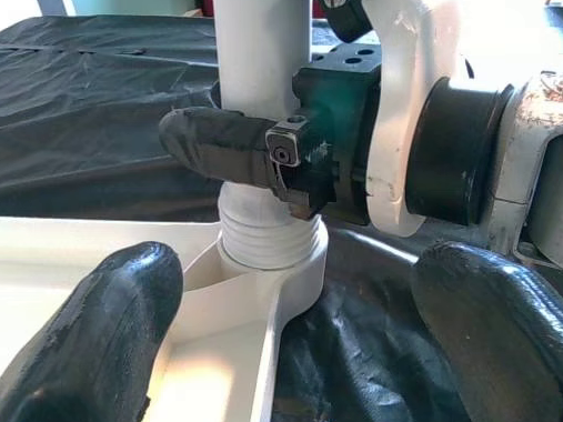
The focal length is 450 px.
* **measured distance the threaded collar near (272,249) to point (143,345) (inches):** 5
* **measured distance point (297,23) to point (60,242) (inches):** 6
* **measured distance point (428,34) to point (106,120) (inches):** 13
